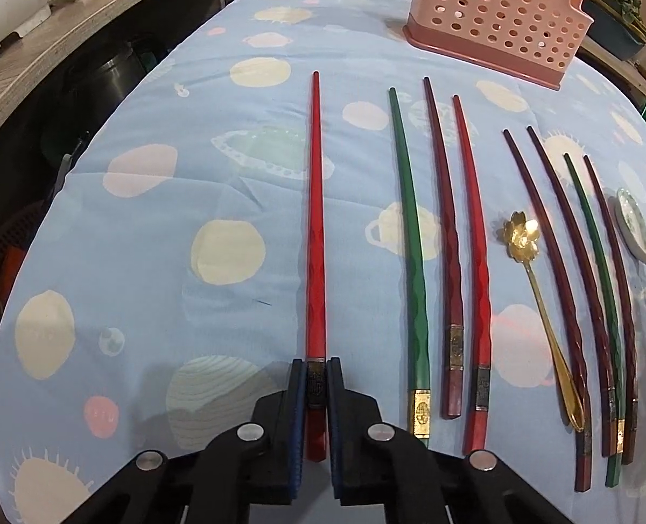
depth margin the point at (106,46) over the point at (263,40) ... 8.5 cm
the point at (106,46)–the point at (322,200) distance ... 46.1 cm
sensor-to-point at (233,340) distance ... 12.9 cm
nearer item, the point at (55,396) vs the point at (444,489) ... The point at (444,489)
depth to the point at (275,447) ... 7.3 cm
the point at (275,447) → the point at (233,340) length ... 6.3 cm
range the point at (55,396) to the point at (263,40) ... 30.4 cm
